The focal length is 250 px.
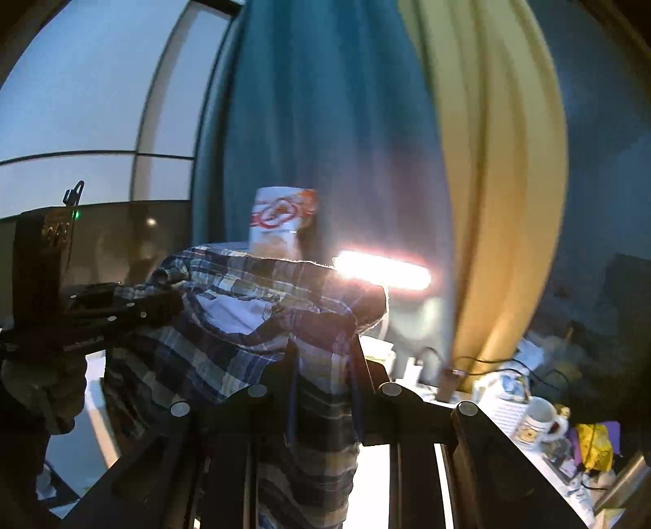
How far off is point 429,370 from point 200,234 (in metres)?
0.70

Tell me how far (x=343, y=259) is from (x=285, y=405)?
1.236 feet

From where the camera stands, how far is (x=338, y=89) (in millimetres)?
454

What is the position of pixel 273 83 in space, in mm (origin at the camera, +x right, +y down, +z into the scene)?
(-141, -552, 542)

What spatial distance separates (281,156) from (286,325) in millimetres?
616

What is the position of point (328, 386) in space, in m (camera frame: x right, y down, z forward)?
(0.002, 0.044, 0.096)

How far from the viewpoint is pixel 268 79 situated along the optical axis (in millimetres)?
541

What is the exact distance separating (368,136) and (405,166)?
0.11 meters

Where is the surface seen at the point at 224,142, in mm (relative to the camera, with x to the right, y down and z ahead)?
(-300, -414, 639)

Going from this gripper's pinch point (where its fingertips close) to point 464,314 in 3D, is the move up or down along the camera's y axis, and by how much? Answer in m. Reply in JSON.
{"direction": "down", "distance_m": 0.034}

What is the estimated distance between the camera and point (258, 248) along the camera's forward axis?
0.63 m

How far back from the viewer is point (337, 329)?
11.7 cm

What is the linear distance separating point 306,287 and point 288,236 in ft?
1.56

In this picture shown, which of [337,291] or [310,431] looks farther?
[337,291]

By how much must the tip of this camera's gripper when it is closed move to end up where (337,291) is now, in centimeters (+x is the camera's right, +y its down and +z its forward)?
(0.6, -3.0, 0.4)

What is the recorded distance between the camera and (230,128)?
62.2 centimetres

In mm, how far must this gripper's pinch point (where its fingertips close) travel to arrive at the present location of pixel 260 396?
61

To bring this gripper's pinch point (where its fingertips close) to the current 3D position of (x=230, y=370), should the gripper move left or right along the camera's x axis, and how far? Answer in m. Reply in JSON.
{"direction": "left", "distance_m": 0.050}

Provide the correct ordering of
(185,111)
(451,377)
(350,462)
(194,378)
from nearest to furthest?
(350,462), (194,378), (451,377), (185,111)

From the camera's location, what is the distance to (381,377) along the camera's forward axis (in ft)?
0.28

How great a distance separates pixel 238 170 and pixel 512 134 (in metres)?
0.70

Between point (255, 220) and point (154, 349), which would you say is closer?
point (154, 349)

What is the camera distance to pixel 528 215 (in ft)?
0.98

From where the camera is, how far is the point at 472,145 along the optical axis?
347mm

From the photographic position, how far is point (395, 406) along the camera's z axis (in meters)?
0.07

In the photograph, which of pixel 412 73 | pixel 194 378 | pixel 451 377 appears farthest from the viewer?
pixel 451 377

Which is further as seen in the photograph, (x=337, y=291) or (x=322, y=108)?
(x=322, y=108)
